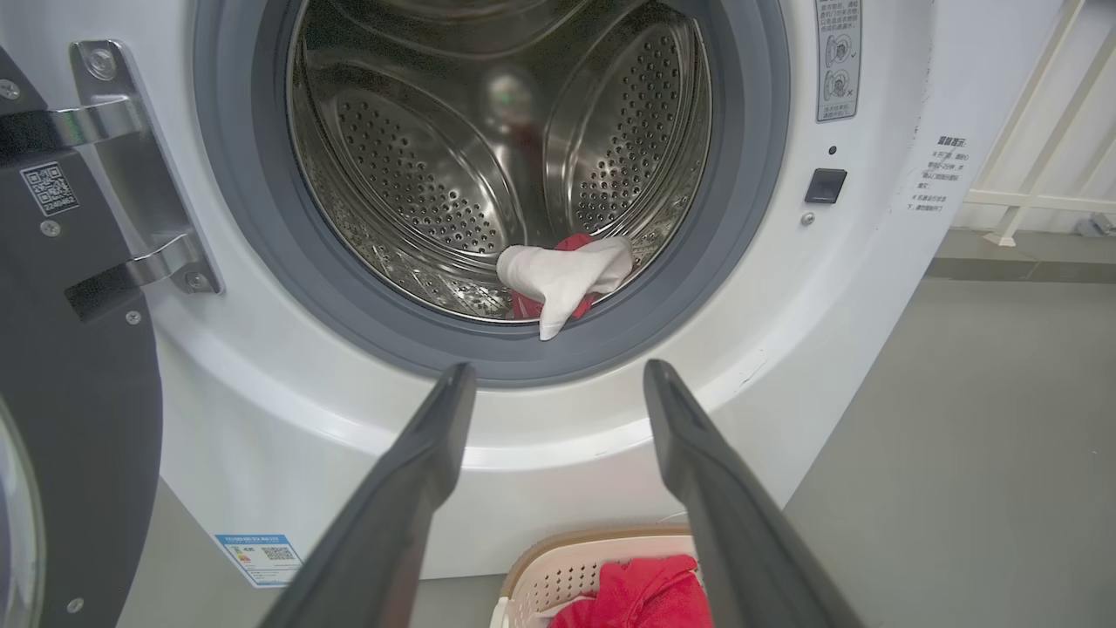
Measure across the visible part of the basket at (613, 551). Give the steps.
Actual span ≈ 18.5 cm
Edges: (500, 597), (678, 526)
Apparent span = √((678 − 500)² + (597 − 526)²) = 192 px
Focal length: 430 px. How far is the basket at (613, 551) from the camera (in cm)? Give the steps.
Depth = focal length × actual span / apparent span = 430 × 18.5 / 192 = 41.4 cm
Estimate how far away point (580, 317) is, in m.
0.382
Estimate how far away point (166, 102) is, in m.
0.213
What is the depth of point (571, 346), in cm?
35.1
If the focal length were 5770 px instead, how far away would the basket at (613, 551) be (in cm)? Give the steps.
Depth = focal length × actual span / apparent span = 5770 × 18.5 / 192 = 556.0 cm
